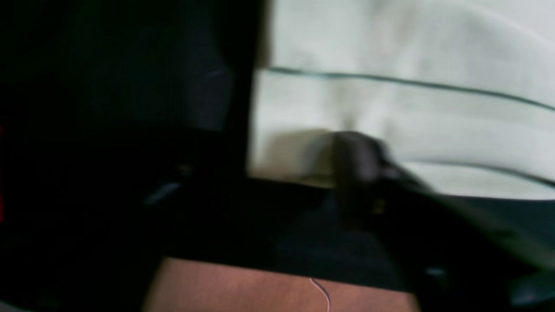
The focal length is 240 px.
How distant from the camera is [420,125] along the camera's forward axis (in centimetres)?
10.2

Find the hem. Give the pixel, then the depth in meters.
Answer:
(390,108), 0.101 meters

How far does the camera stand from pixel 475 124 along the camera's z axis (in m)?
0.10

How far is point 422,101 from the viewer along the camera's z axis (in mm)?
101

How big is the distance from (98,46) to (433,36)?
0.482ft

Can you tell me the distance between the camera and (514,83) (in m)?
0.10

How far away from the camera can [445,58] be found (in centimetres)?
9.7

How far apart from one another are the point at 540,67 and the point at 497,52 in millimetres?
20

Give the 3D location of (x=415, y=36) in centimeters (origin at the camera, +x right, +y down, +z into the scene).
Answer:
(5.4, -5.0, 9.5)

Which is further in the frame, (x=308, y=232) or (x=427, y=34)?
(x=308, y=232)

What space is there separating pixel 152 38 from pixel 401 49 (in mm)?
109

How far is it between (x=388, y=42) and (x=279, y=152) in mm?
64

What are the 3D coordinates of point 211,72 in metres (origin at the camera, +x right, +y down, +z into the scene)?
(-0.033, -0.040, 0.110)

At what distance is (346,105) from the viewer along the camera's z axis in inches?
3.95

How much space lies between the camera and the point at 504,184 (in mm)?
107

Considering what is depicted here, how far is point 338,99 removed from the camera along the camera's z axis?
100 millimetres

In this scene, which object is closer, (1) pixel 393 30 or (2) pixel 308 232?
(1) pixel 393 30
